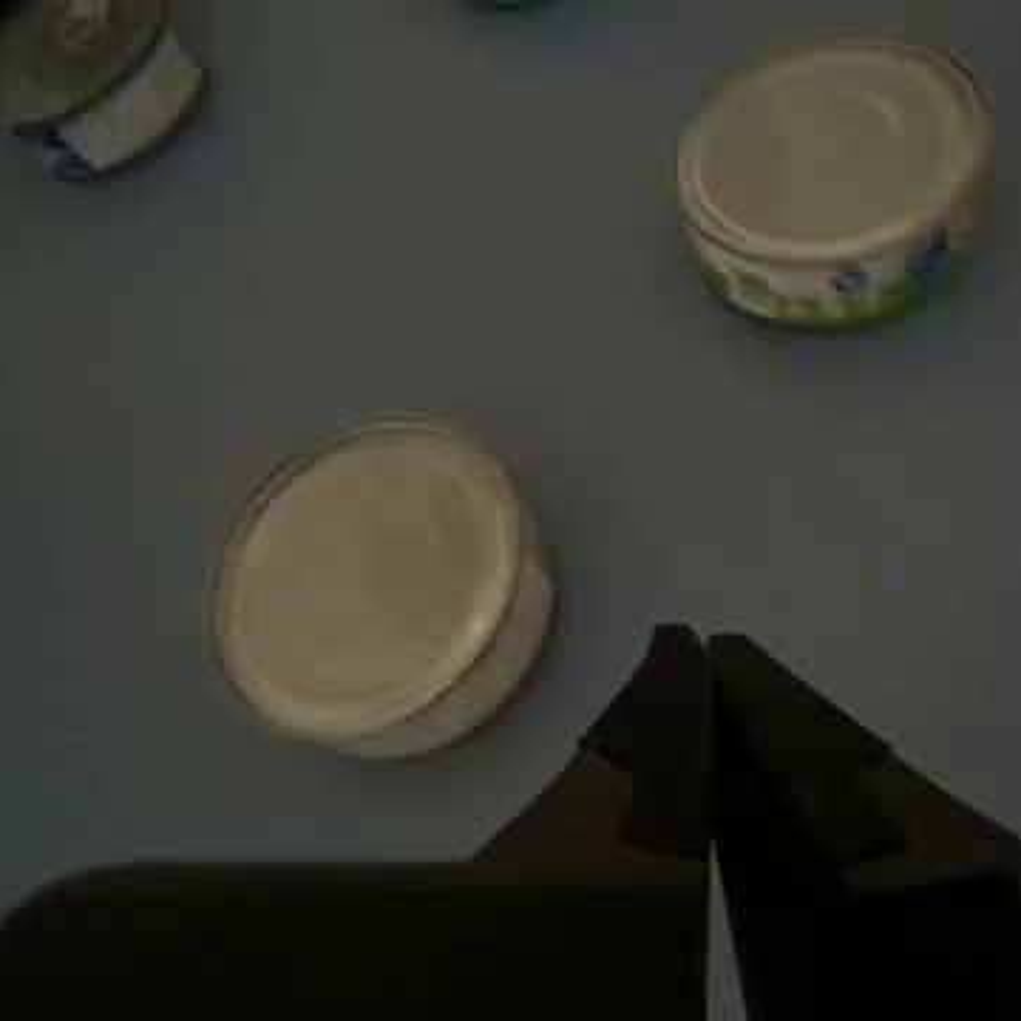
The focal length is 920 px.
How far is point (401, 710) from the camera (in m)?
0.211
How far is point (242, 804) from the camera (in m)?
0.248
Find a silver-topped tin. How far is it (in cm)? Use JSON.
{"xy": [381, 579], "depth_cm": 22.6}
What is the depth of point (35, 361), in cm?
34.4
